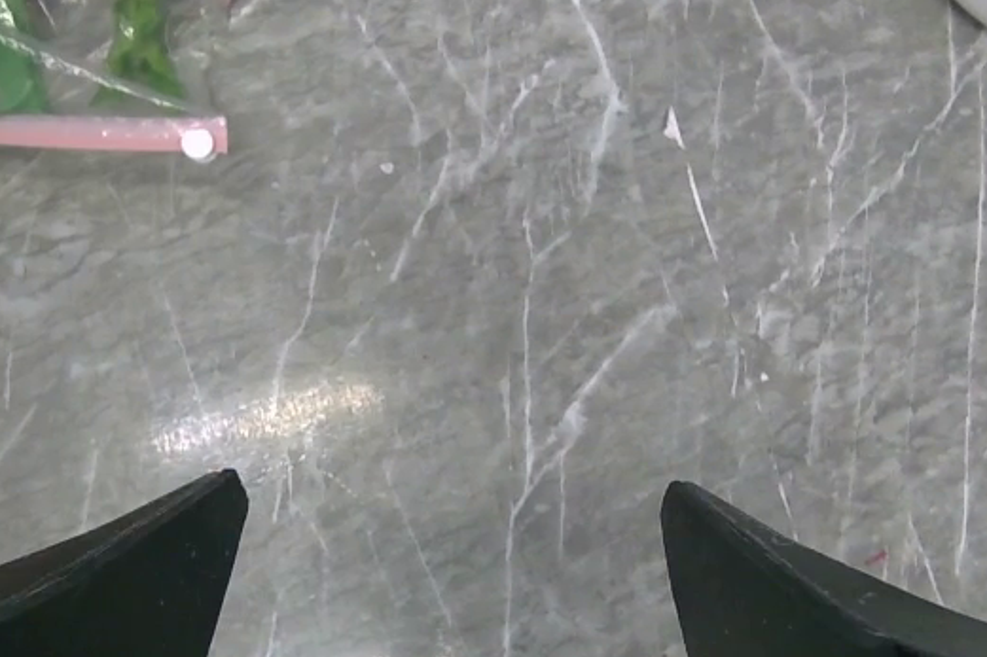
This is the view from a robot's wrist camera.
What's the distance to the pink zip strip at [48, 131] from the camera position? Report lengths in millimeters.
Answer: Approximately 359 millimetres.
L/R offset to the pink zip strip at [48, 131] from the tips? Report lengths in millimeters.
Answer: Left: 208 millimetres.
